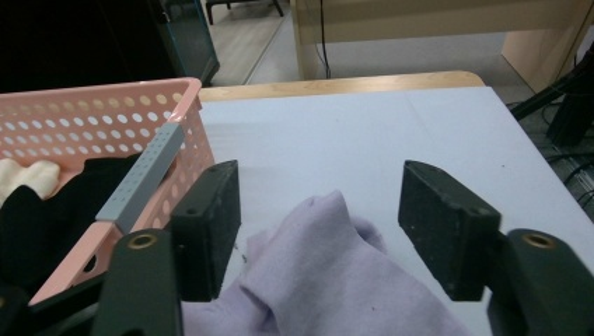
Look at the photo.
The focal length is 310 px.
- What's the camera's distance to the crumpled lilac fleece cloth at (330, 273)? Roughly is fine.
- 0.16 metres or so.
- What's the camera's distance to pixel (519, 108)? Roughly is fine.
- 1.17 metres or so.
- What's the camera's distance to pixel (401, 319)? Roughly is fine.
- 0.15 metres or so.
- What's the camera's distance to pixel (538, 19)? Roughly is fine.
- 1.28 metres or so.
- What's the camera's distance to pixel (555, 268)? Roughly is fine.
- 0.06 metres or so.
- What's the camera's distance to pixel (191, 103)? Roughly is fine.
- 0.21 metres or so.
